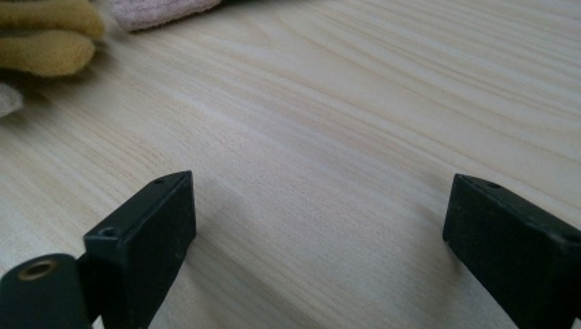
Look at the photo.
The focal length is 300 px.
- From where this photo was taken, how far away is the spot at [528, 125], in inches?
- around 4.8 inches
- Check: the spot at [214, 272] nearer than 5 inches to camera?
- yes
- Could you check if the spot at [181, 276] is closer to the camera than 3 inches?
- no
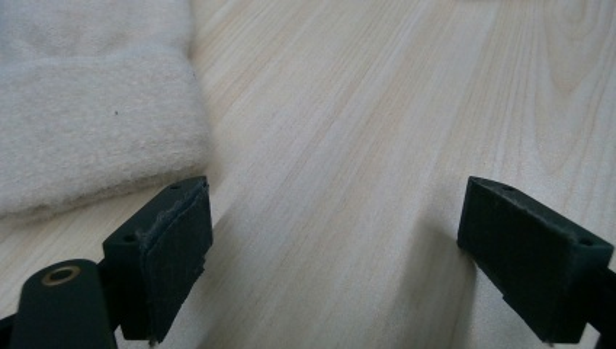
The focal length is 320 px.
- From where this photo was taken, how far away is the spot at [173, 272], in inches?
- around 2.7 inches
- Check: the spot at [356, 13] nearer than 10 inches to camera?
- yes
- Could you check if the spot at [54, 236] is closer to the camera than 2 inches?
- no
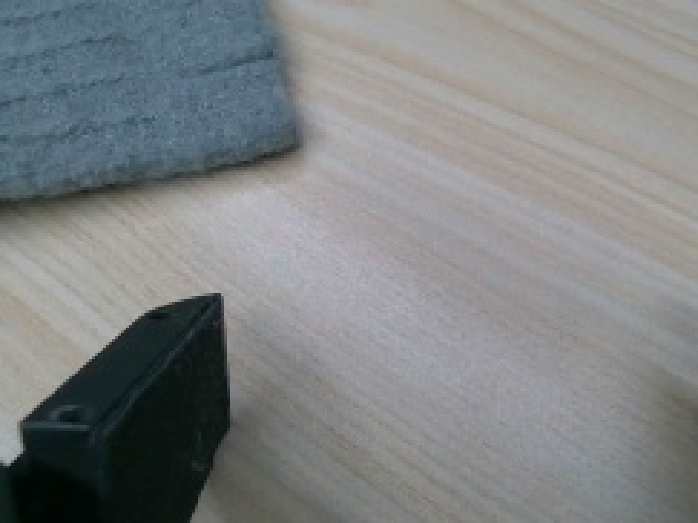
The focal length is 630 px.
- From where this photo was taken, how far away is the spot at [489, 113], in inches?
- around 5.4 inches
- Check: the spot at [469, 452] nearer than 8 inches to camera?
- yes
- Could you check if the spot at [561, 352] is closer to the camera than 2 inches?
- no
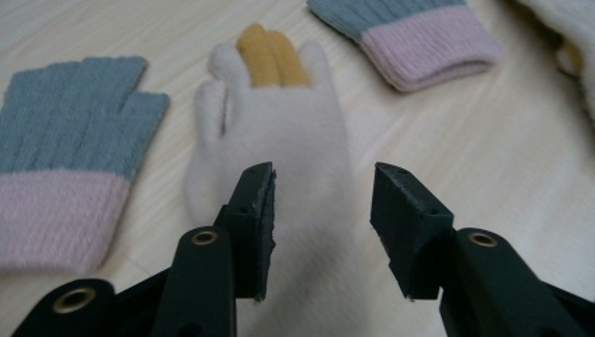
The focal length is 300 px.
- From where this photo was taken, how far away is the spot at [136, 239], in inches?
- around 6.3 inches
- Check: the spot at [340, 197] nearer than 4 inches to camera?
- no
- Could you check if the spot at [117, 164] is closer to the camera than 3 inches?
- no
